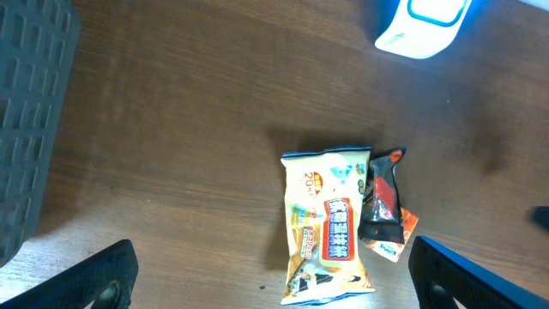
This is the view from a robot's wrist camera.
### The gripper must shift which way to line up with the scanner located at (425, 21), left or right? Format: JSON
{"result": "right"}

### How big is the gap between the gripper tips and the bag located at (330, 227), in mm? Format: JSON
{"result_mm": 300}

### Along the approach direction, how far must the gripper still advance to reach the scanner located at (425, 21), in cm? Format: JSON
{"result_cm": 31.4}

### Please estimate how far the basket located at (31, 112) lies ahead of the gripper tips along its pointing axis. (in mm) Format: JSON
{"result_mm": 214}

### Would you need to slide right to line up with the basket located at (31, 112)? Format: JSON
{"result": false}

